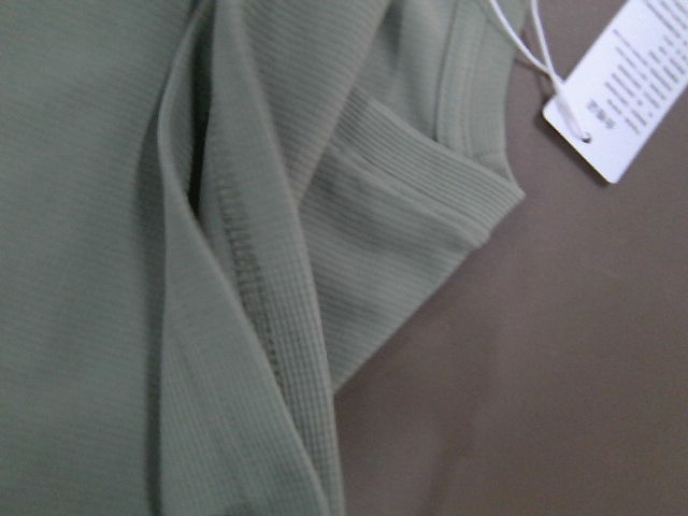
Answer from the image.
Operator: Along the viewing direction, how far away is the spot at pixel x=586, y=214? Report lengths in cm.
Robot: Approximately 18.5 cm.
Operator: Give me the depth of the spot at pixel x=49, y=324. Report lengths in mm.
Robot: Approximately 145 mm.
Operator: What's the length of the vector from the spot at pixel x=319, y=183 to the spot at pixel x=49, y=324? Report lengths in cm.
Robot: Approximately 9.1 cm.
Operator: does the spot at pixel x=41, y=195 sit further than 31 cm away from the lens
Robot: No.
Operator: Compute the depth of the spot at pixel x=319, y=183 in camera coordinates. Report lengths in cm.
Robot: Approximately 16.4 cm.
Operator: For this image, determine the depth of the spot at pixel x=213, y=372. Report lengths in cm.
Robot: Approximately 14.4 cm.
